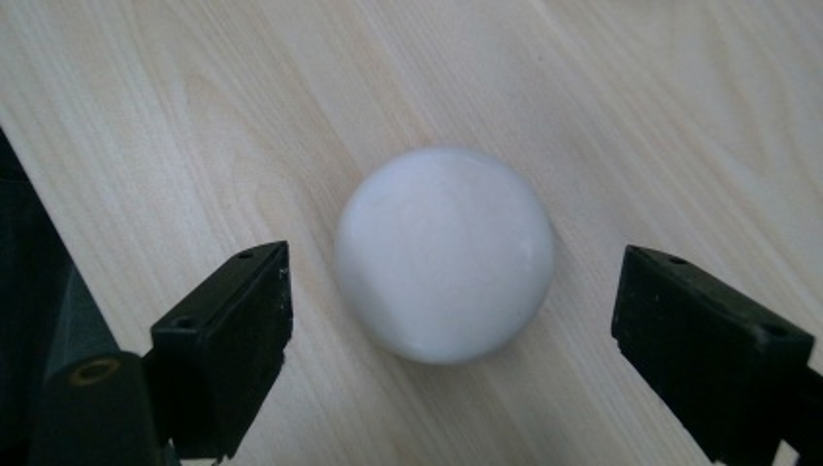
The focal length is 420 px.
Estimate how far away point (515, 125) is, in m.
0.160
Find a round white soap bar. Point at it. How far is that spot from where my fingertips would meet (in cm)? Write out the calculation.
Where the fingertips would meet: at (444, 257), depth ~ 11.2 cm
Round white soap bar: at (443, 249), depth ~ 12.0 cm
Forward = object depth - fingertip depth = 12.0 - 11.2 = 0.8 cm
Right of the fingertips ~ 0.0 cm
Down from the fingertips ~ -0.2 cm
Total distance = sqrt(forward**2 + right**2 + down**2) = sqrt(0.8**2 + 0.0**2 + (-0.2)**2) = 0.8 cm
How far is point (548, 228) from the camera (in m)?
0.125
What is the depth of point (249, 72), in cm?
16.1
